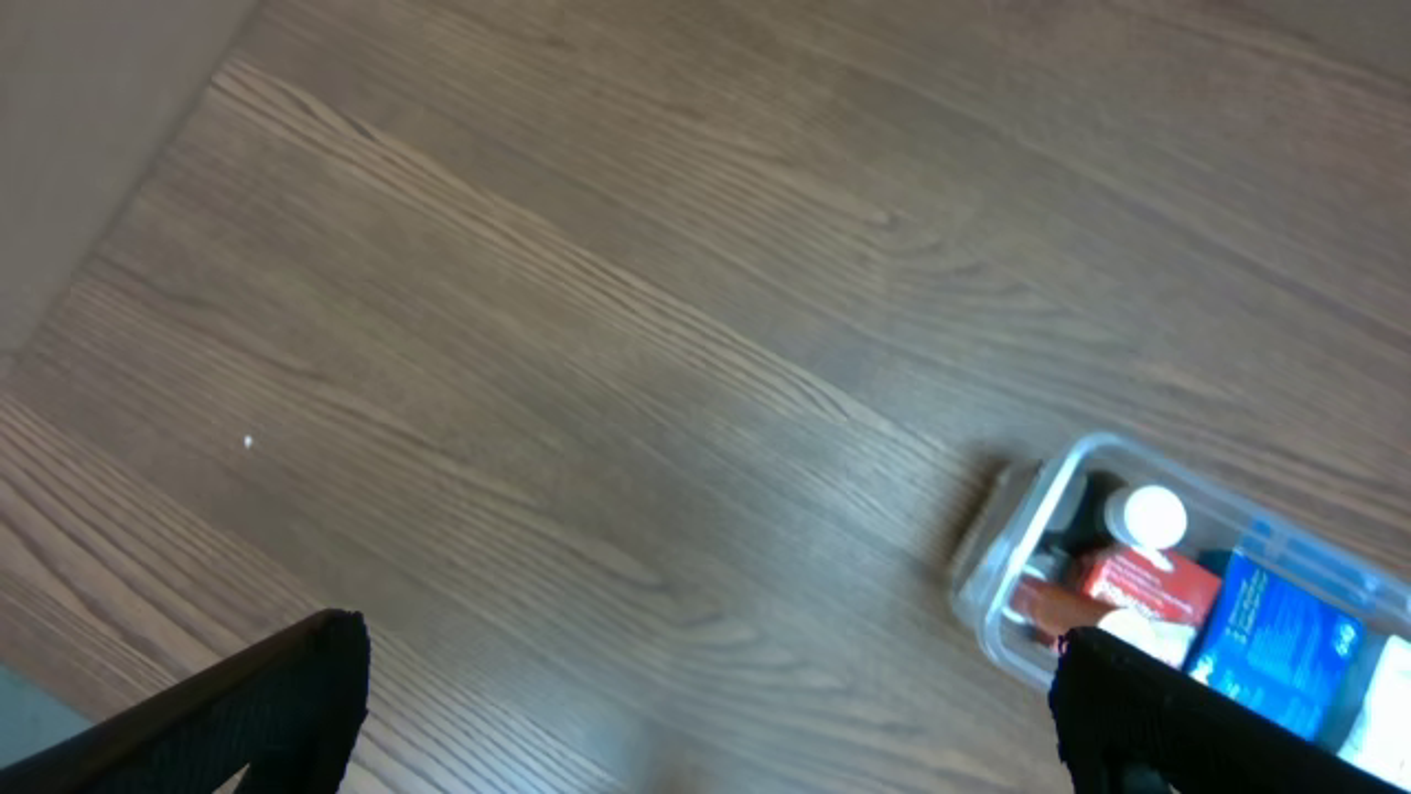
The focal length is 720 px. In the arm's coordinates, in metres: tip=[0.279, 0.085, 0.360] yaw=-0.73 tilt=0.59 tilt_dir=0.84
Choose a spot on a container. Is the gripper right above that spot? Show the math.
Container: pixel (1037, 488)
Spot straight below the gripper: (706, 526)
Offset right in the picture: about 0.171 m
Offset up in the picture: about 0.024 m
Picture right, in the arm's axes = (cos(yaw), sin(yaw)) = (cos(-0.73), sin(-0.73)) = (0.745, -0.667)
Picture up, in the arm's axes = (-sin(yaw), cos(yaw)) = (0.667, 0.745)
Move = offset right * picture right + offset up * picture up = 0.171 * (0.745, -0.667) + 0.024 * (0.667, 0.745) = (0.143, -0.096) m
Goal = tip + move = (0.279, 0.085) + (0.143, -0.096) = (0.422, -0.011) m
Length of the move = sqrt(0.143^2 + (-0.096)^2) = 0.172 m
Lined up (within 0.02 m)? 0.172 >= 0.02, so no
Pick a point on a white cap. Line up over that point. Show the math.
White cap: pixel (1143, 510)
Spot straight below the gripper: (706, 526)
Offset right in the picture: about 0.209 m
Offset up in the picture: about 0.014 m
Picture right, in the arm's axes = (cos(yaw), sin(yaw)) = (cos(-0.73), sin(-0.73)) = (0.745, -0.667)
Picture up, in the arm's axes = (-sin(yaw), cos(yaw)) = (0.667, 0.745)
Move = offset right * picture right + offset up * picture up = 0.209 * (0.745, -0.667) + 0.014 * (0.667, 0.745) = (0.165, -0.129) m
Goal = tip + move = (0.279, 0.085) + (0.165, -0.129) = (0.444, -0.044) m
Length of the move = sqrt(0.165^2 + (-0.129)^2) = 0.209 m
Lined up before moving (within 0.02 m)? 0.209 >= 0.02, so no
